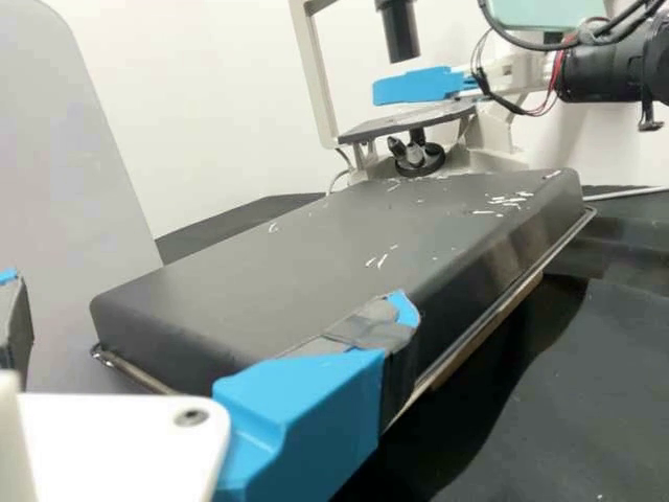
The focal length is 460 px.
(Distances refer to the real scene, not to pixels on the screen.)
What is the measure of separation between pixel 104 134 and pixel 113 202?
57 mm

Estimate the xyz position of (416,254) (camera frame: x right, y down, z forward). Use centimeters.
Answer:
(5.3, 0.1, 29.6)

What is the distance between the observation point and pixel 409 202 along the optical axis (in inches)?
16.30

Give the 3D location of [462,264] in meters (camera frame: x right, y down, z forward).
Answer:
(0.077, 0.007, 0.276)

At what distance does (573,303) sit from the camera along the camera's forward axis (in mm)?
379

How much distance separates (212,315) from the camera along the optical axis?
0.925 ft

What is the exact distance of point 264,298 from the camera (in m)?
0.29

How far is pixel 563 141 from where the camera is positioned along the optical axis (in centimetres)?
70.1

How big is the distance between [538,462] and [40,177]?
1.265 feet

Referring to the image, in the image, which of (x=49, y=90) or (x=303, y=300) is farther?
(x=49, y=90)

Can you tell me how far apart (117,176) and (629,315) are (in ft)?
1.38

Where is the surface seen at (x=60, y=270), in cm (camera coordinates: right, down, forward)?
(-21.1, 1.4, 36.8)

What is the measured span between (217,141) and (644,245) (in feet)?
2.86

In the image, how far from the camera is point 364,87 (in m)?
0.89

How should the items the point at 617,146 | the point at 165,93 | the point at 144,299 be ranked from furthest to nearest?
1. the point at 165,93
2. the point at 617,146
3. the point at 144,299

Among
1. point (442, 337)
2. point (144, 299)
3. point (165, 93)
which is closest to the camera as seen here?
point (442, 337)

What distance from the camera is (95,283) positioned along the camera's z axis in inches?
15.21

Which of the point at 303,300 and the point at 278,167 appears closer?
the point at 303,300

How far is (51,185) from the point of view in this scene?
366mm

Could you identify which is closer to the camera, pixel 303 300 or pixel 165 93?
pixel 303 300

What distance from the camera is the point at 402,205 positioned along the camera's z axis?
1.351 feet

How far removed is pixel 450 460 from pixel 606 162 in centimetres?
57.4

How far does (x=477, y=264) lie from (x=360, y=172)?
0.34 m
